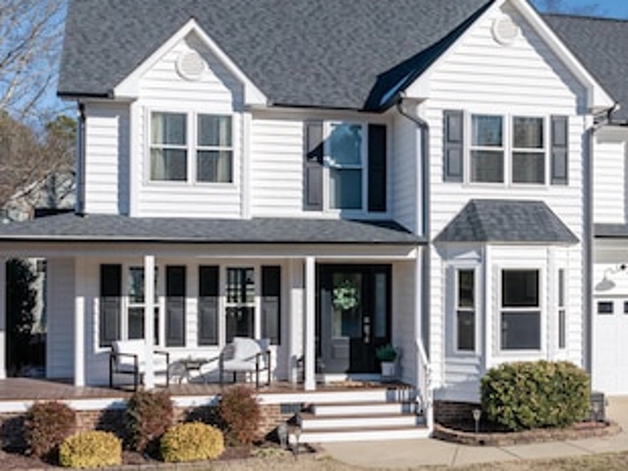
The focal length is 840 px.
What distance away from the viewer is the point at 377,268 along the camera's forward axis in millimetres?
16814

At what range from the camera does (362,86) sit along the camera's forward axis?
55.9 feet

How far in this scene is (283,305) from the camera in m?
16.5

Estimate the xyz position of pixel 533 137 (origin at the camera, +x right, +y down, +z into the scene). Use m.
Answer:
(4.23, -1.89, 16.00)

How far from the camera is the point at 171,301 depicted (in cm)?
1613

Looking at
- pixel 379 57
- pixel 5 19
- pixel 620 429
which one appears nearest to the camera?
pixel 620 429

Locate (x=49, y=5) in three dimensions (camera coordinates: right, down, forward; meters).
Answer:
(-8.78, -7.70, 29.15)

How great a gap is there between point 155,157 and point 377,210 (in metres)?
4.37

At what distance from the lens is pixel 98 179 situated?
51.8ft

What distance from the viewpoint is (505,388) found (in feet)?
45.5

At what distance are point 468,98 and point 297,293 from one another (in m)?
4.96

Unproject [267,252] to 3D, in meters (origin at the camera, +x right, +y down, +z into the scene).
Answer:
(-0.81, 0.31, 14.93)

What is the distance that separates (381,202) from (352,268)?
1461mm

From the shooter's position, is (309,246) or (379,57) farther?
(379,57)

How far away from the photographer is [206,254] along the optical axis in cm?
1484

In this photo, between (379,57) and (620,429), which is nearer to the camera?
(620,429)

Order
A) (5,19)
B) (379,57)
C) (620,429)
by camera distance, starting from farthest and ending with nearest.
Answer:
1. (5,19)
2. (379,57)
3. (620,429)

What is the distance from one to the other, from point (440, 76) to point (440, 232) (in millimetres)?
2929

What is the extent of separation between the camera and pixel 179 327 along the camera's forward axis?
52.9ft

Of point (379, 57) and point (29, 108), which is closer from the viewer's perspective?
point (379, 57)

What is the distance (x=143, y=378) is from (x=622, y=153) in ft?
36.5

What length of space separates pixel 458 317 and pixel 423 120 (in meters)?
3.70

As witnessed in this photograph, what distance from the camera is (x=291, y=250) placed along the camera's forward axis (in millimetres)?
14940
